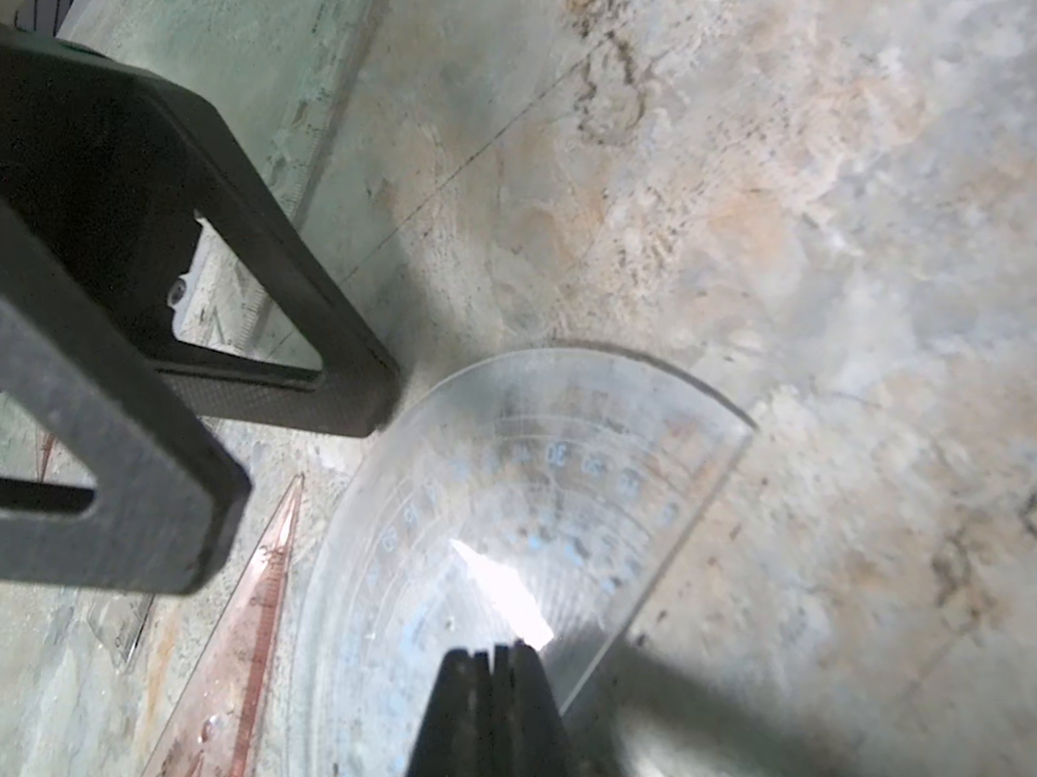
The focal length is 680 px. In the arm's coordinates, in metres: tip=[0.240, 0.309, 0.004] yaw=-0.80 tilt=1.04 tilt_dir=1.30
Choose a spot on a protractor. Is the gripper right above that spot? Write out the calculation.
Protractor: pixel (488, 496)
Where the gripper would land: (511, 677)
Error right in the image ~ -0.003 m
Error up in the image ~ 0.024 m
Image right, in the arm's axes = (cos(yaw), sin(yaw)) = (cos(-0.80), sin(-0.80)) = (0.697, -0.717)
Image up, in the arm's axes = (-sin(yaw), cos(yaw)) = (0.717, 0.697)
Move = error right * image right + error up * image up = -0.003 * (0.697, -0.717) + 0.024 * (0.717, 0.697) = (0.015, 0.019) m
Goal = tip + move = (0.240, 0.309) + (0.015, 0.019) = (0.255, 0.328) m
Distance to move = sqrt(0.015**2 + 0.019**2) = 0.024 m
Lined up (within 0.02 m)? 0.024 >= 0.02, so no
